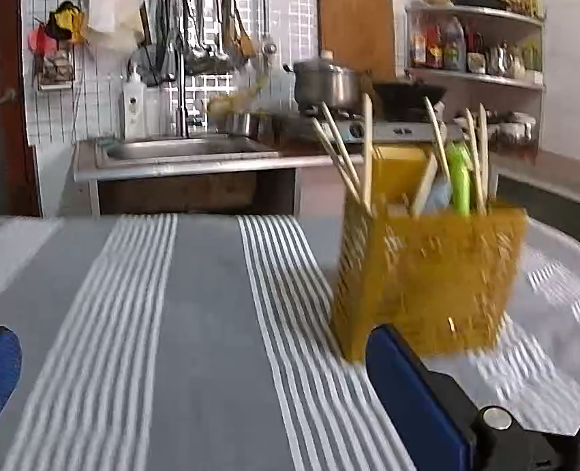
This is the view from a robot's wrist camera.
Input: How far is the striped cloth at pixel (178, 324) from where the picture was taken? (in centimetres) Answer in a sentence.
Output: The striped cloth at pixel (178, 324) appears at a camera distance of 36.0 centimetres.
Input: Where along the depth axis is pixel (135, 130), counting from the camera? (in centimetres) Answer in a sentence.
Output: Relative to the camera, pixel (135, 130) sits at a depth of 140.1 centimetres.
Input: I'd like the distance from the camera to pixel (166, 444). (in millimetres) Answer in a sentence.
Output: The depth of pixel (166, 444) is 232 millimetres.
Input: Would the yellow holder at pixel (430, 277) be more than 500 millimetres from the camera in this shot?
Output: nope
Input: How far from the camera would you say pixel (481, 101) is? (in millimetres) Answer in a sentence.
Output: The z-distance from the camera to pixel (481, 101) is 2101 millimetres.
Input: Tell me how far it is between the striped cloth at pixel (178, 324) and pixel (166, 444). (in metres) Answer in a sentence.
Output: Pixel (166, 444) lies at a distance from the striped cloth at pixel (178, 324) of about 0.140 metres.
